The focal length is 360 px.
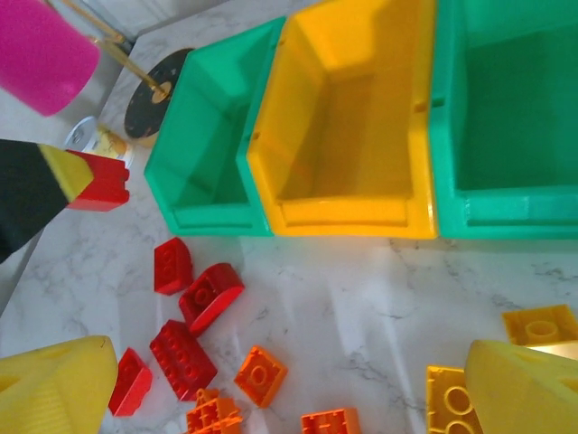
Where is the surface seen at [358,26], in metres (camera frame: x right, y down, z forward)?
(0.056, -0.156, 0.286)

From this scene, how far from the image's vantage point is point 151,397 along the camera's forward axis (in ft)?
1.04

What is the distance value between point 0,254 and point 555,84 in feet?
1.14

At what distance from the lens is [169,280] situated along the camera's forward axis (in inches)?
12.91

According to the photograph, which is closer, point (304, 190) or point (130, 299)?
point (304, 190)

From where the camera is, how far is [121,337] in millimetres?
368

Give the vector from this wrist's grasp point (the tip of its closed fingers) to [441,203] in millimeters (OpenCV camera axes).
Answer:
(87, -45, 110)

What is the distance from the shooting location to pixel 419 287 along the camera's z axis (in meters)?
0.23

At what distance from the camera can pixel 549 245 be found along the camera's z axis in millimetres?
206

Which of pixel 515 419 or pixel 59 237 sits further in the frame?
pixel 59 237

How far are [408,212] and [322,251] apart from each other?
0.09 m

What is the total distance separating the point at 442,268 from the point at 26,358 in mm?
221

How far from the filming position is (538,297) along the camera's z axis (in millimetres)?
199

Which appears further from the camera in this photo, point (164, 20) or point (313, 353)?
point (164, 20)

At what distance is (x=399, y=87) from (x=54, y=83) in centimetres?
29.1

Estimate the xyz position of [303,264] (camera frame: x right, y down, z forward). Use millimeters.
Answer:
(12, 36, 288)

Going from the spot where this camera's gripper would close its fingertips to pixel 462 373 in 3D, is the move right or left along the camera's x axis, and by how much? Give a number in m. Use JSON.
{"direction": "right", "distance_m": 0.092}

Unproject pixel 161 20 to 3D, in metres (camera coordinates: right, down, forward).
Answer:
(-0.233, -0.364, 0.643)

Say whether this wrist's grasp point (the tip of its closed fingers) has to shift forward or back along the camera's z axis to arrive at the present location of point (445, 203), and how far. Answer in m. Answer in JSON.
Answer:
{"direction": "forward", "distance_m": 0.108}

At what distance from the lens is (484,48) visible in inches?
10.84

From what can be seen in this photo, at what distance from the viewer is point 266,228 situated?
0.28 metres

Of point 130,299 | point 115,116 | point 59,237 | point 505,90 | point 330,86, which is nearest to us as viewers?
point 505,90

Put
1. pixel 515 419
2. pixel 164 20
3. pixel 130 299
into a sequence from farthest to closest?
1. pixel 164 20
2. pixel 130 299
3. pixel 515 419

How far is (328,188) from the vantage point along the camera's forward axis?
29.8 cm

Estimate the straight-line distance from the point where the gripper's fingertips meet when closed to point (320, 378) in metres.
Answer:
0.17

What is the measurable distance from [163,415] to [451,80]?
331 mm

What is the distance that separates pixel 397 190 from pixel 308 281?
3.85 inches
